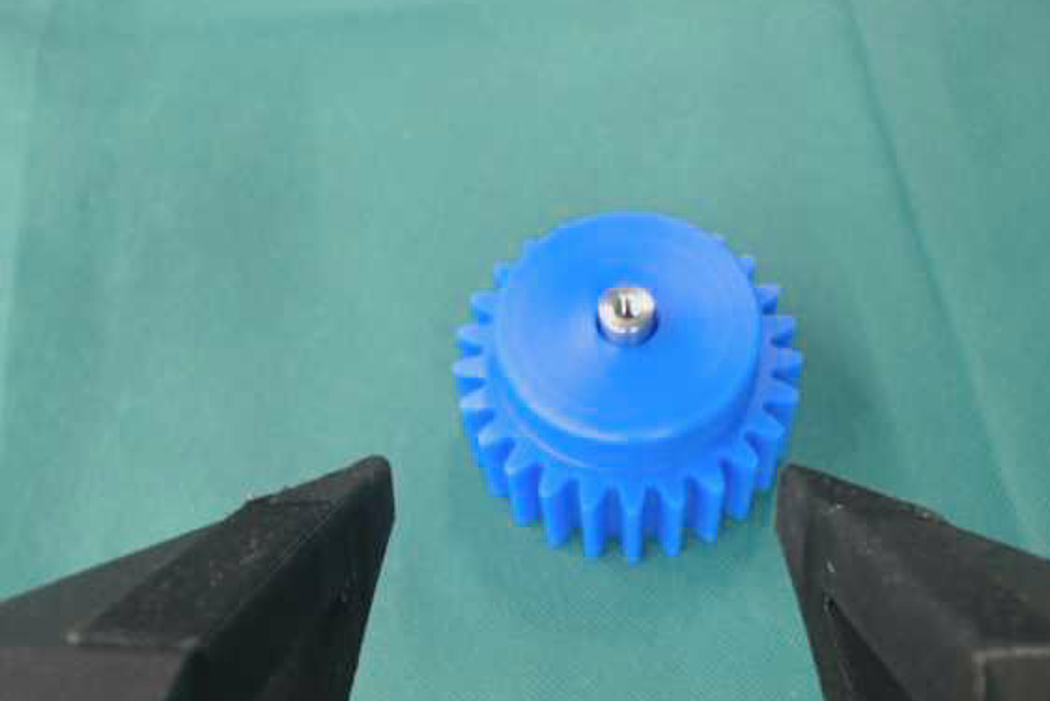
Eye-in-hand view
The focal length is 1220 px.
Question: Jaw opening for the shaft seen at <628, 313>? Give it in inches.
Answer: Around 0.5 inches, I'd say.

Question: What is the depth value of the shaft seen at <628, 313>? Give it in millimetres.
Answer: Around 260 millimetres.

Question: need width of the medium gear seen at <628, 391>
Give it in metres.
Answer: Probably around 0.079 metres.

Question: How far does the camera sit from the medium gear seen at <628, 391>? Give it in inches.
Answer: Roughly 10.1 inches.

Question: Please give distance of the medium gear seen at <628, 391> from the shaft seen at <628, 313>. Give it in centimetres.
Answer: Just about 1.7 centimetres.

